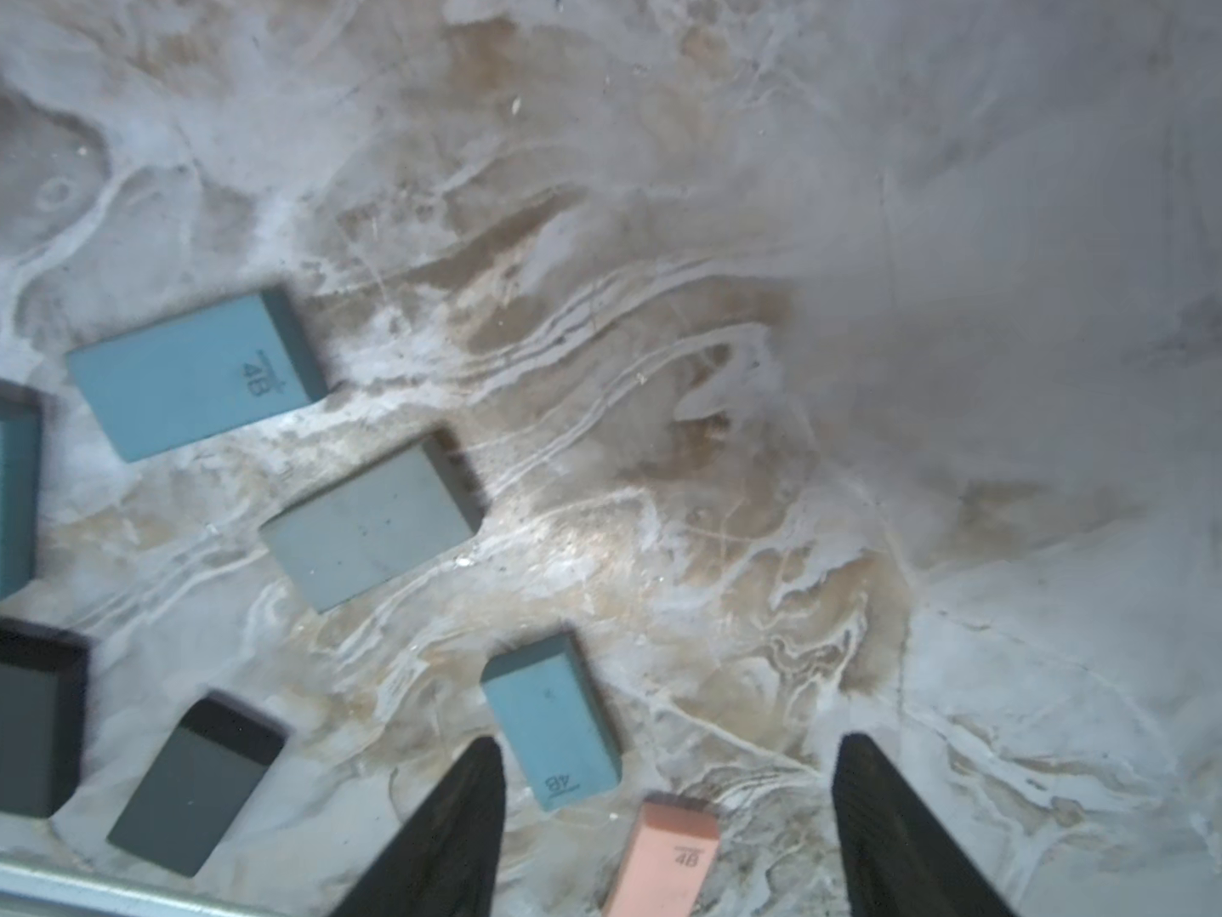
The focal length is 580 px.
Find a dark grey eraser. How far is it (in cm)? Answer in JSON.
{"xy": [211, 765], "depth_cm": 15.1}
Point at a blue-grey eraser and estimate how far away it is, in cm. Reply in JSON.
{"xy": [188, 378], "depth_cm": 12.5}
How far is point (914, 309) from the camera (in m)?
0.144
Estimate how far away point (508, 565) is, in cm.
15.3
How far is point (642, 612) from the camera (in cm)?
16.0
